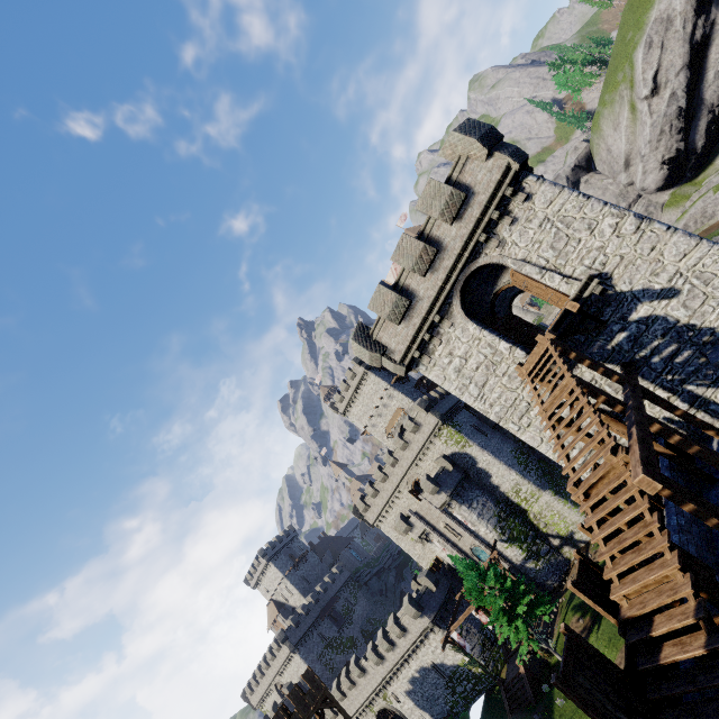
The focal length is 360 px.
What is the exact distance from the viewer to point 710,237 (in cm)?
4716

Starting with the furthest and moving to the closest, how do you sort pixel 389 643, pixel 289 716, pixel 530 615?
pixel 389 643, pixel 289 716, pixel 530 615

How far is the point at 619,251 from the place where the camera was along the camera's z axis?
1362cm

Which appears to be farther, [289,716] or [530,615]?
[289,716]

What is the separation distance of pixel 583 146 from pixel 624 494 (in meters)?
82.7

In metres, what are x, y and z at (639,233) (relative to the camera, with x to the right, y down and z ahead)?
(10.35, -4.67, 13.27)

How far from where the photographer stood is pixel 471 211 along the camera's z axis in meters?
15.5

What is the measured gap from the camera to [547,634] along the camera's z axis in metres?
33.5

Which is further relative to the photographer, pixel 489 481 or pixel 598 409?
pixel 489 481

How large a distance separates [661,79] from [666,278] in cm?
6160

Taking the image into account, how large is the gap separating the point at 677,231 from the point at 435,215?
28.7 feet

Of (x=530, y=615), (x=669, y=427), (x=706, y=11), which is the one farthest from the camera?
(x=706, y=11)

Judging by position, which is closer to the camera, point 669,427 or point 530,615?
point 669,427

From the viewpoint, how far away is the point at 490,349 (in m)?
16.3

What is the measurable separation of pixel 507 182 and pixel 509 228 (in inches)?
71.2

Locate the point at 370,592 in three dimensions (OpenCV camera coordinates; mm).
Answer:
(2295, 50132, 77312)

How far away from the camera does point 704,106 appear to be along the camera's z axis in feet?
168

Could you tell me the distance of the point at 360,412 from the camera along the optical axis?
6406 centimetres

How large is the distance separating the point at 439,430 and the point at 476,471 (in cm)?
650

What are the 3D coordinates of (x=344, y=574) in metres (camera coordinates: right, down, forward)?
(-3.30, 46.87, 78.31)

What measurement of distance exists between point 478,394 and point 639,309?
6956mm

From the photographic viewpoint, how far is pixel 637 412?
9547 mm

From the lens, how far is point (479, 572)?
29.8 meters
